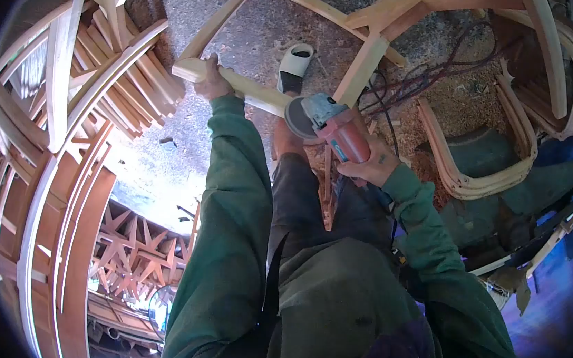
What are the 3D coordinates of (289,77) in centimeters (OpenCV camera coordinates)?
(0.8, -42.1, 81.5)

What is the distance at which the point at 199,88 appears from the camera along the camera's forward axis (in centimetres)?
38.1

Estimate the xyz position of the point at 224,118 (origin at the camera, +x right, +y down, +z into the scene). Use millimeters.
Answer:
(-112, -108, 361)

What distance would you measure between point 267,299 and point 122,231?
2.983m

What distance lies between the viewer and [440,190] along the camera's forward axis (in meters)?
0.931

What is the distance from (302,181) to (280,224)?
0.439 ft

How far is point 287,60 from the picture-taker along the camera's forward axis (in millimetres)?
765

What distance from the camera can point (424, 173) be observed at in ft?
3.335

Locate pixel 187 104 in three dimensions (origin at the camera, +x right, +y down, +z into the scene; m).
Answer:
(-0.535, -0.388, 0.995)

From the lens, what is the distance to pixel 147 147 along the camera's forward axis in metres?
1.269

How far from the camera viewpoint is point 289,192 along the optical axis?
0.564 metres

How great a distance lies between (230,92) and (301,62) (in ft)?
1.695

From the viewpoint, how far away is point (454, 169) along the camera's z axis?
68.2cm

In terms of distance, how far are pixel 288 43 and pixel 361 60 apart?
0.436 metres

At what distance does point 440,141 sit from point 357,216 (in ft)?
1.877

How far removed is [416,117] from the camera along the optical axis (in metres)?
0.934

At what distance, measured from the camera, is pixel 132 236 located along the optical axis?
6.970ft

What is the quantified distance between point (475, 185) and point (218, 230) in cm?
93.3
